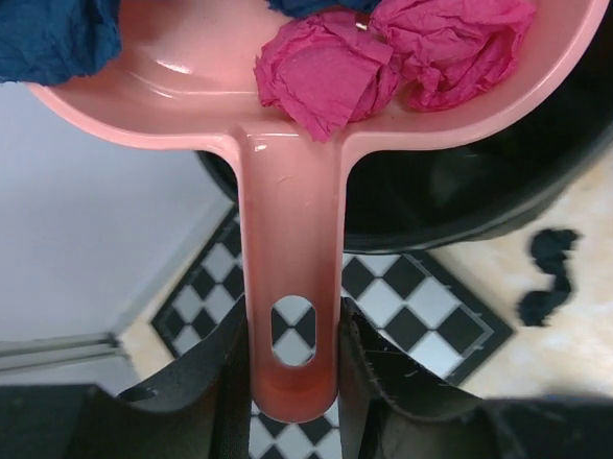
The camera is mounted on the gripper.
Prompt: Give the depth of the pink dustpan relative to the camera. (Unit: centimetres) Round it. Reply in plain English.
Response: Along the camera's viewing axis, the pink dustpan is 12 centimetres out.

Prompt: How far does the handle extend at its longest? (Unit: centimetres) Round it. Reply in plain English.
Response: The object referred to as the handle is roughly 8 centimetres long.

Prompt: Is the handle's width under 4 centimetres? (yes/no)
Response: Yes

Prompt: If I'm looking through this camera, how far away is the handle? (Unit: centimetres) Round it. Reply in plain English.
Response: The distance from the camera to the handle comes out to 11 centimetres.

